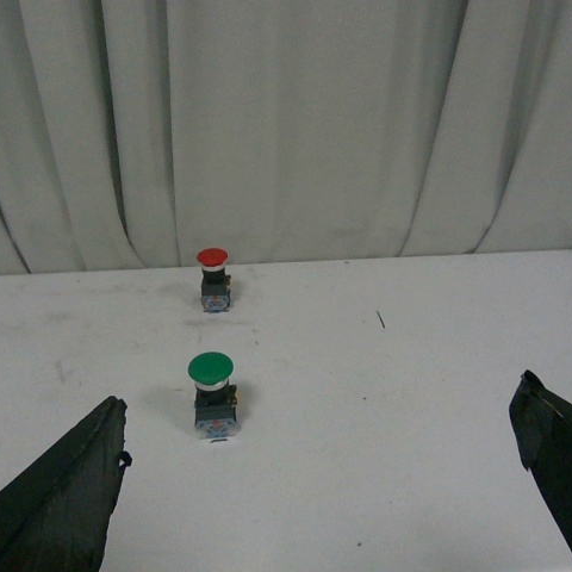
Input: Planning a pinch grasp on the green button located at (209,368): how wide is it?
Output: 3.8 cm
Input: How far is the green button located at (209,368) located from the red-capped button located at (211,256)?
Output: 20.7 cm
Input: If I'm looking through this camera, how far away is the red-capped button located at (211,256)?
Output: 57.9 cm
